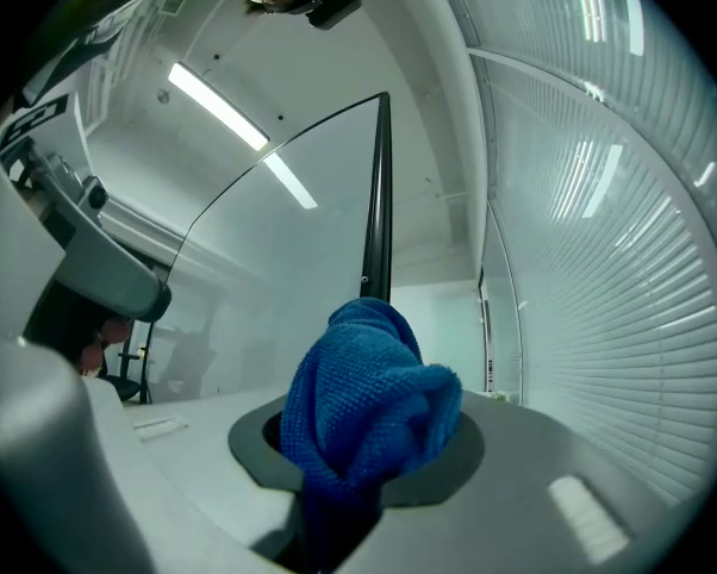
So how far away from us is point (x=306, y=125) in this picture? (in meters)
1.483
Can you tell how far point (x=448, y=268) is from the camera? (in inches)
114.6
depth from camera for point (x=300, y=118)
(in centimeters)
139.7
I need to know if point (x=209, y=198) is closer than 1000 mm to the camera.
nope
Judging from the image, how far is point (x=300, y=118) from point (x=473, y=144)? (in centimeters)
167.3
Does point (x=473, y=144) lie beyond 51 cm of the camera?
yep
